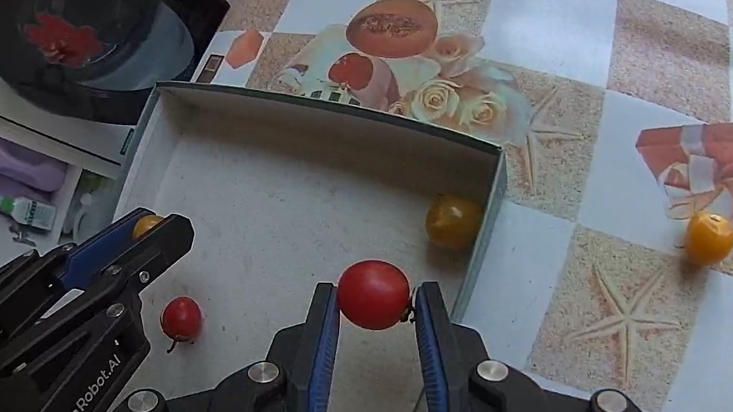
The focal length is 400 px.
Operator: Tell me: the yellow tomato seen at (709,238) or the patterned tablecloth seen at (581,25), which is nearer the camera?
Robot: The yellow tomato
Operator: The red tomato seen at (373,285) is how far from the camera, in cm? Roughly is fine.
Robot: 11 cm
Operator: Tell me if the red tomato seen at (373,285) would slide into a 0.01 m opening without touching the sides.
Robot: No
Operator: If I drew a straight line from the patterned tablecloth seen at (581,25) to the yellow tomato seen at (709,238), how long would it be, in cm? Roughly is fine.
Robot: 12 cm
